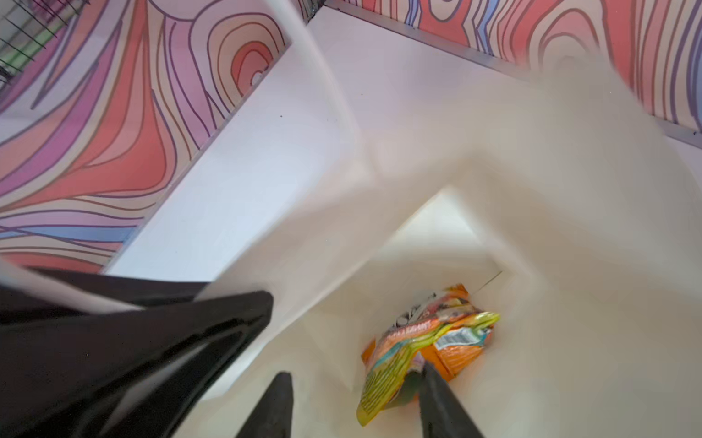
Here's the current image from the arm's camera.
1. Which of the point at x=212, y=23 and the point at x=661, y=119 is at the greater distance from the camera?
point at x=212, y=23
2. In this photo, does the point at x=256, y=182 lie less than 21 centimeters from the point the shot was taken from? True or false?
False
3. What's the camera's distance to the point at x=297, y=107 in cm?
51.1
4. Need depth of the point at x=149, y=55 from the camera. Use cm.
44.6
5. In this picture, how far from the camera is the point at x=680, y=139 in cm?
38.2
